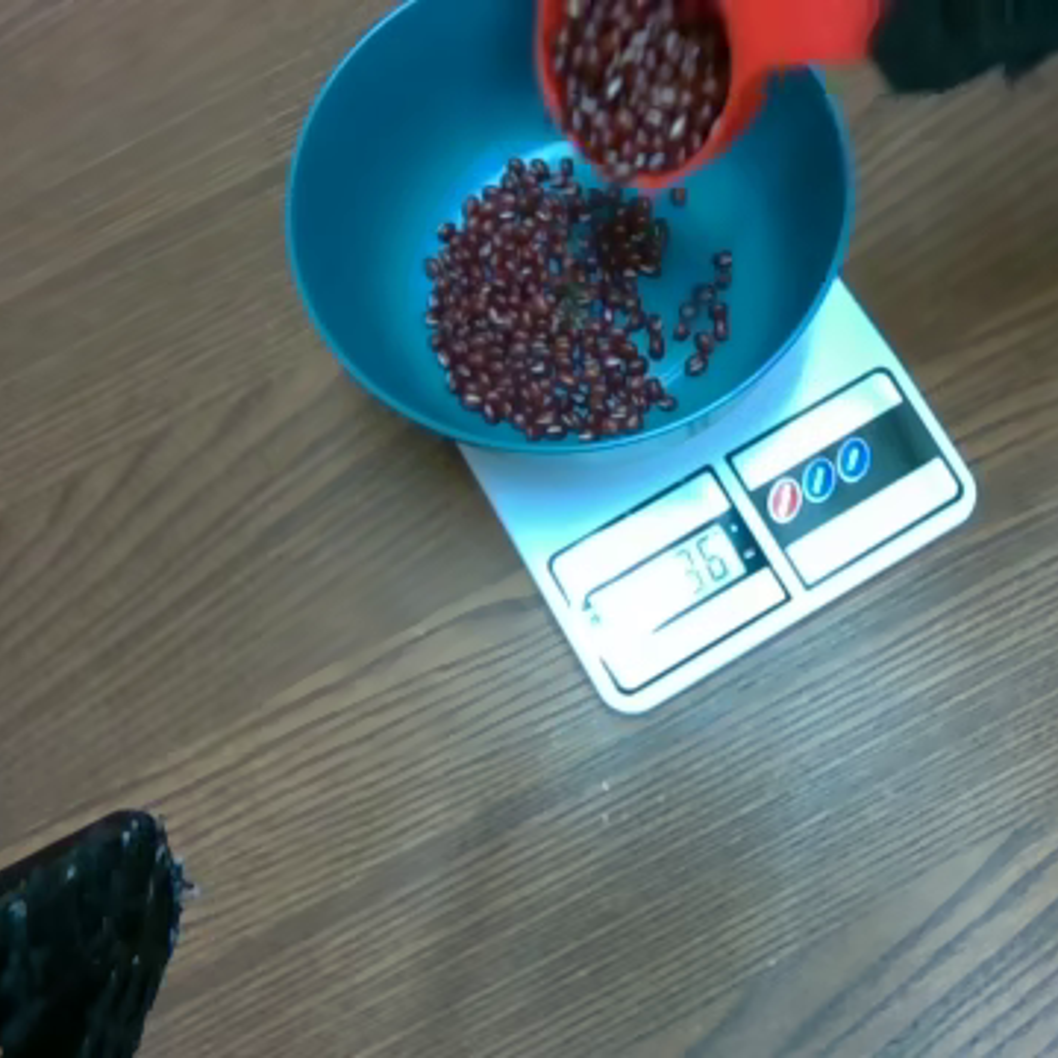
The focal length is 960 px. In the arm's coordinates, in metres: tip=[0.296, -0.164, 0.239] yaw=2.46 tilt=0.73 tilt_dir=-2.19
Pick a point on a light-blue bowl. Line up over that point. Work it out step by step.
Light-blue bowl: at (424, 113)
Going straight down, the gripper lands at: (672, 822)
Error right in the picture ≈ -0.083 m
Error up in the picture ≈ 0.230 m
Picture right, in the arm's axes = (cos(yaw), sin(yaw)) = (cos(2.46), sin(2.46)) = (-0.777, 0.630)
Picture up, in the arm's axes = (-sin(yaw), cos(yaw)) = (-0.630, -0.777)
Move = error right · picture right + error up · picture up = -0.083 · (-0.777, 0.630) + 0.230 · (-0.630, -0.777) = (-0.080, -0.231) m
Goal = tip + move = (0.296, -0.164) + (-0.080, -0.231) = (0.216, -0.395) m
Length of the move = √((-0.080)² + (-0.231)²) = 0.244 m
Lined up before moving (within 0.02 m)? 0.244 ≥ 0.02, so no
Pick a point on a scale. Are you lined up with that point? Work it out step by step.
Scale: at (692, 533)
Going straight down, the gripper lands at: (672, 822)
Error right in the picture ≈ 0.007 m
Error up in the picture ≈ 0.098 m
Picture right, in the arm's axes = (cos(yaw), sin(yaw)) = (cos(2.46), sin(2.46)) = (-0.777, 0.630)
Picture up, in the arm's axes = (-sin(yaw), cos(yaw)) = (-0.630, -0.777)
Move = error right · picture right + error up · picture up = 0.007 · (-0.777, 0.630) + 0.098 · (-0.630, -0.777) = (-0.067, -0.072) m
Goal = tip + move = (0.296, -0.164) + (-0.067, -0.072) = (0.229, -0.236) m
Length of the move = √((-0.067)² + (-0.072)²) = 0.098 m
Lined up (within 0.02 m)? 0.098 ≥ 0.02, so no
